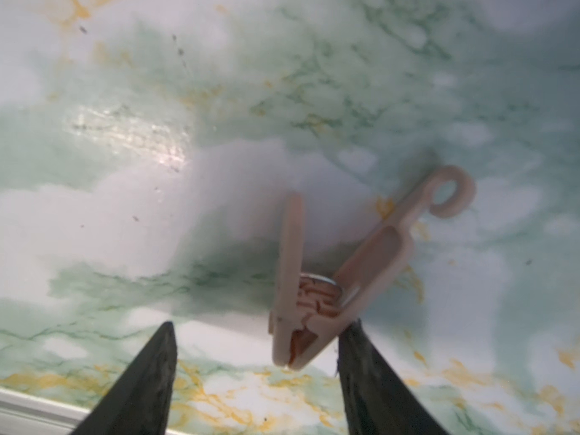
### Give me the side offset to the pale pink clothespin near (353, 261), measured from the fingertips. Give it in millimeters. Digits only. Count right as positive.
33

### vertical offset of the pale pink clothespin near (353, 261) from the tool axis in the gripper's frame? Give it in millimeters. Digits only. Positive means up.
25

